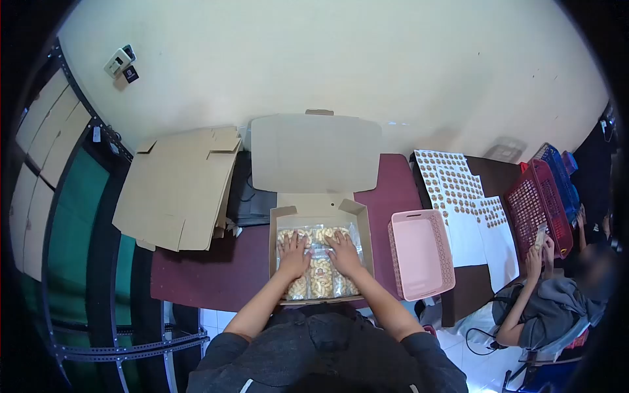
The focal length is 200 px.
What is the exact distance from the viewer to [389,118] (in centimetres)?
72.4

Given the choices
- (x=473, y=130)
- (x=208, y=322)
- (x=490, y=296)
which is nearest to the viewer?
(x=490, y=296)

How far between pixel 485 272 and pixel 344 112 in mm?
926

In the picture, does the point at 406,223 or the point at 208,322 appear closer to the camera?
the point at 406,223

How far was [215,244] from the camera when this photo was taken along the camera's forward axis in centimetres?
68.4

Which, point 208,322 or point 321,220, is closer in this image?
point 321,220

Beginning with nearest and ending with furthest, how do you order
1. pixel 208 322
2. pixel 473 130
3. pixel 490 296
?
pixel 490 296
pixel 473 130
pixel 208 322

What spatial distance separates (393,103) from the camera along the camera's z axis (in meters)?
0.705

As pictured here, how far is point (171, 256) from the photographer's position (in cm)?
64.3

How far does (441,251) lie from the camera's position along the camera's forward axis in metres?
0.673

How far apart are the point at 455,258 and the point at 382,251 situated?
31.7 cm

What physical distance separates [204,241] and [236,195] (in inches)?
12.77

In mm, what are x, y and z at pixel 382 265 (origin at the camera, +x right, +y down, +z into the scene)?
(244, 250, 704)

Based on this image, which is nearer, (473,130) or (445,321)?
(445,321)

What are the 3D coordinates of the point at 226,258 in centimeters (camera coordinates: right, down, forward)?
(-34.0, 22.0, 66.7)

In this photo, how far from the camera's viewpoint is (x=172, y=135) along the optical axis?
24.66 inches

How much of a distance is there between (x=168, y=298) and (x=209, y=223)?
459 millimetres

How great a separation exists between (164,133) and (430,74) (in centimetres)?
115.7

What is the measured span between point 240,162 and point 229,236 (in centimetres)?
33.2

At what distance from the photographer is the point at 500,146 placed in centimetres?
86.5

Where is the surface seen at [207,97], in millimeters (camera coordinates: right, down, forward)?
(-444, -414, 644)

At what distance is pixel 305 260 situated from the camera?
0.583 meters

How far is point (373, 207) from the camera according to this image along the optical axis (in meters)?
0.804
